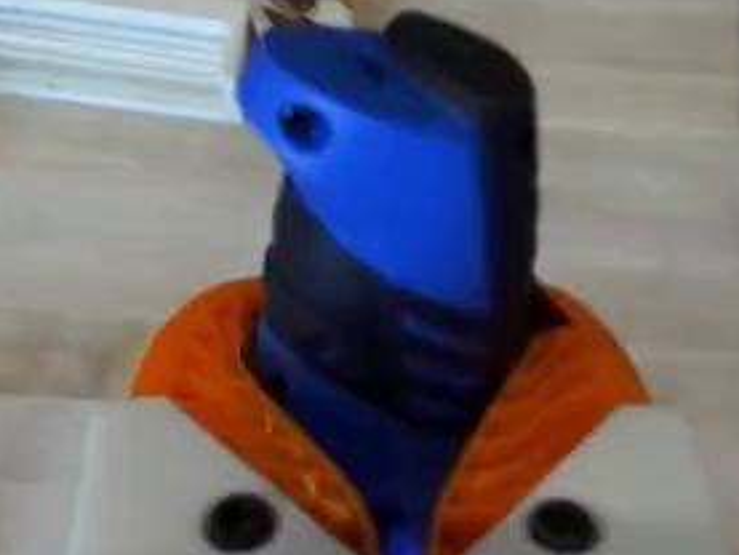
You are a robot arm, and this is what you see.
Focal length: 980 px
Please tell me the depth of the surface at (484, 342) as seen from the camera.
Roughly 152 mm from the viewpoint.
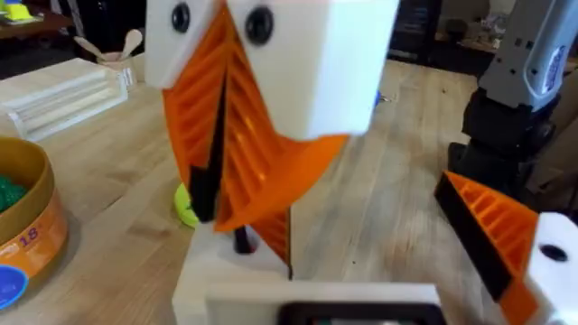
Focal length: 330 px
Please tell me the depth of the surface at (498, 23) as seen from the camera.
Roughly 2000 mm from the viewpoint.
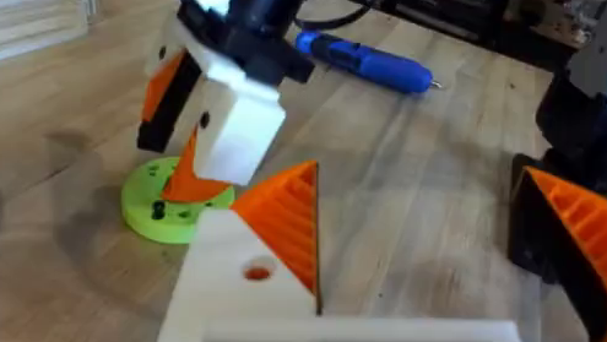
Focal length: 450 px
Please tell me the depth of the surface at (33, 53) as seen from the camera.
Roughly 527 mm from the viewpoint.
